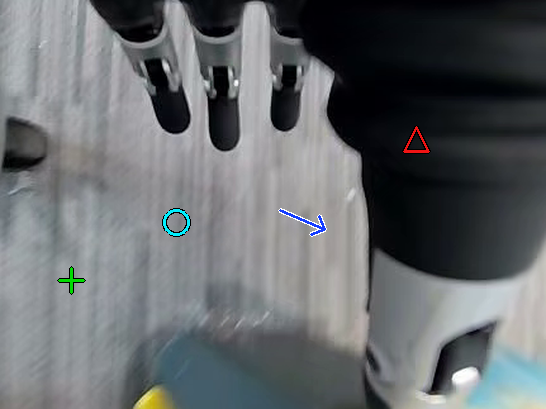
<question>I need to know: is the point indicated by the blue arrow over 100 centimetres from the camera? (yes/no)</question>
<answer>No.</answer>
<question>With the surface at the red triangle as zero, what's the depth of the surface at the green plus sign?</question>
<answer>The depth gap between the surface at the red triangle and the farther surface at the green plus sign is 46.1 centimetres.</answer>
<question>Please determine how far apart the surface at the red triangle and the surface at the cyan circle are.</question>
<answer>Straight-line distance, the surface at the red triangle to the surface at the cyan circle: 56.7 centimetres.</answer>
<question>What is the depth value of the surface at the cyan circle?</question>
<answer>The depth of the surface at the cyan circle is 60.4 centimetres.</answer>
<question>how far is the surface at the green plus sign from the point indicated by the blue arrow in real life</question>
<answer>The vector from the point indicated by the blue arrow to the surface at the green plus sign has a length of 44.6 centimetres.</answer>
